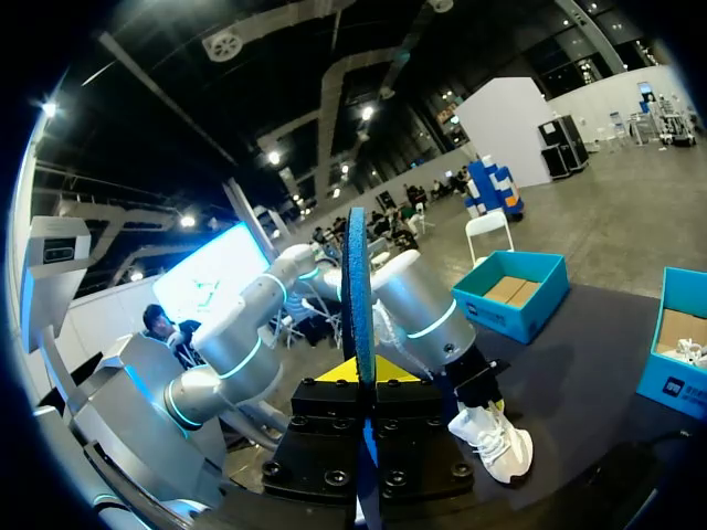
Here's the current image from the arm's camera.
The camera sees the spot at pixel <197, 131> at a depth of 331 centimeters.
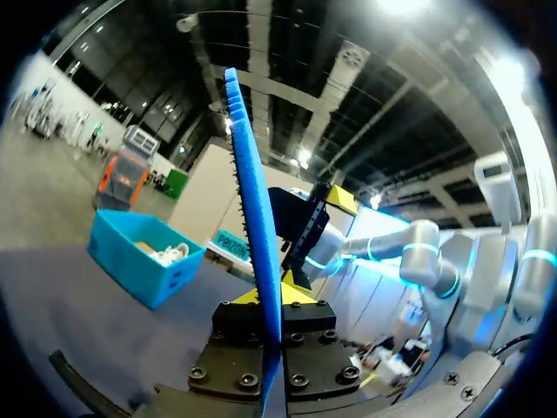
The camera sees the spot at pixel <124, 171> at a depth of 207 centimeters.
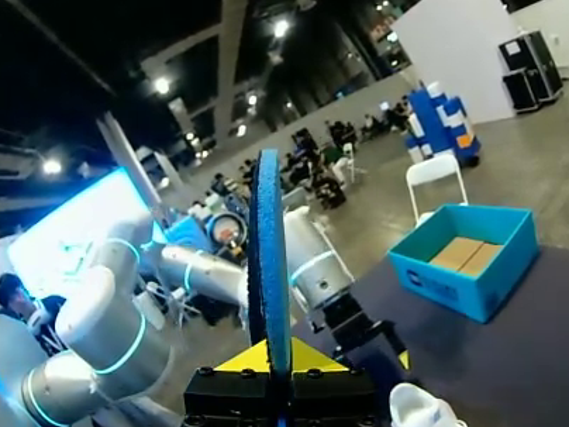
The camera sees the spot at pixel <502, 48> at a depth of 386 centimeters.
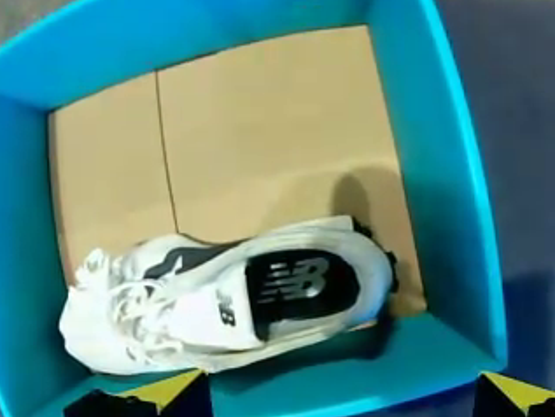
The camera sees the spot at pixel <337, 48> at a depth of 33 centimeters.
